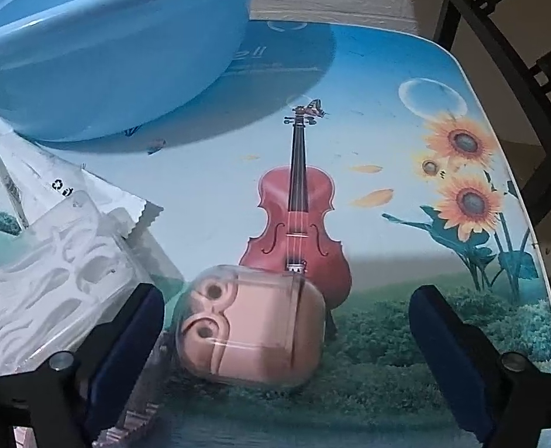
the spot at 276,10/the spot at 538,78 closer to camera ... the spot at 538,78
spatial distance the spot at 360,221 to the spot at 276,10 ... 62.2 centimetres
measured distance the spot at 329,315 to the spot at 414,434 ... 5.8 centimetres
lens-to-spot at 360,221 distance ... 15.8 centimetres
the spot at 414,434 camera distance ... 10.6 centimetres
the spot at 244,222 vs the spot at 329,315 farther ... the spot at 244,222
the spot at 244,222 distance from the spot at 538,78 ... 36.3 centimetres
